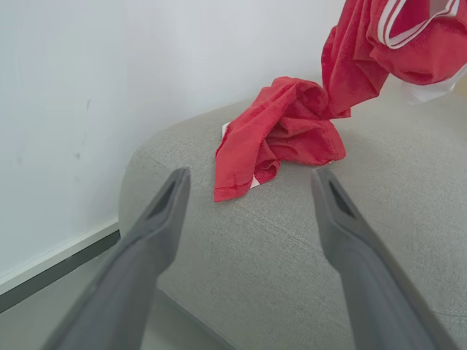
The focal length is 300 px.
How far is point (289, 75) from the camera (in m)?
1.115
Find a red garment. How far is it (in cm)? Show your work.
Pixel: (282, 131)
Endpoints: (216, 153), (330, 110)
Apparent size = √((330 - 216)² + (153 - 110)²) = 122 px
Physical size ≈ 17.4 cm
Depth = focal length × physical size / apparent size = 300 × 17.4 / 122 = 42.8 cm
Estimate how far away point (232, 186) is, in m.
0.390
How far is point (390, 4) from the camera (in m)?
0.300
